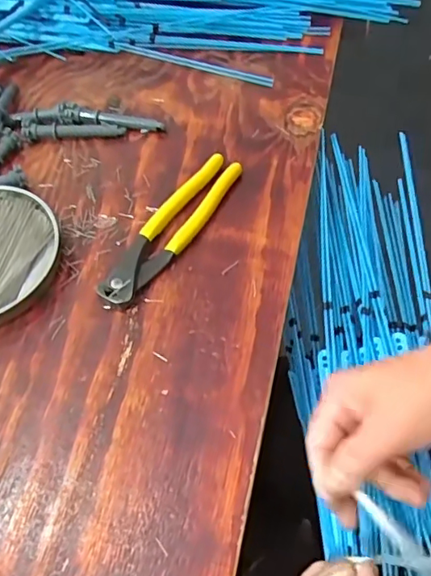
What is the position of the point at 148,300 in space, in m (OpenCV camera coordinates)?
(-0.051, 0.009, 0.410)

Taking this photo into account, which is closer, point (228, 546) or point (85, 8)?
point (228, 546)

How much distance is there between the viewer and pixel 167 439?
0.350m

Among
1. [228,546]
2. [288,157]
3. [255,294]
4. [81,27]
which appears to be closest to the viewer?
[228,546]

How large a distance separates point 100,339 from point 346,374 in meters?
0.176

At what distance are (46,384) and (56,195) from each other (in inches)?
6.98

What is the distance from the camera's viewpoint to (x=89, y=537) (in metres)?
0.322

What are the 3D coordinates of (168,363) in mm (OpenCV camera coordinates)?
(-33, 53, 380)

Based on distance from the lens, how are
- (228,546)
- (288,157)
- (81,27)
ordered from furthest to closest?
(81,27), (288,157), (228,546)

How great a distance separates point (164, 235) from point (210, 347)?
10.4cm

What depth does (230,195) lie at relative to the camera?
1.522 feet

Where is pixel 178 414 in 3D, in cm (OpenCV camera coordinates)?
(-2.4, 8.4, 35.9)

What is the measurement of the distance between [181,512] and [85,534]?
0.059 metres

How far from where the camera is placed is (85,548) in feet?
1.045

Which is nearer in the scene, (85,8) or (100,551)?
(100,551)

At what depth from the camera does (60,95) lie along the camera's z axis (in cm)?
55.0

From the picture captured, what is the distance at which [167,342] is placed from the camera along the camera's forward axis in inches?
15.32

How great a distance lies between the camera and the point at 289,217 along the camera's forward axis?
44.6cm

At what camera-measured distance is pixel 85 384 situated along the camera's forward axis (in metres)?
0.376

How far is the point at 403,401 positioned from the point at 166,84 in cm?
39.8

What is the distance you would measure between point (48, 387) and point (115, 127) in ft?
0.833

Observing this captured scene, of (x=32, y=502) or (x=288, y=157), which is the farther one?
(x=288, y=157)

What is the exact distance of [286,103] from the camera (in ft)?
1.707
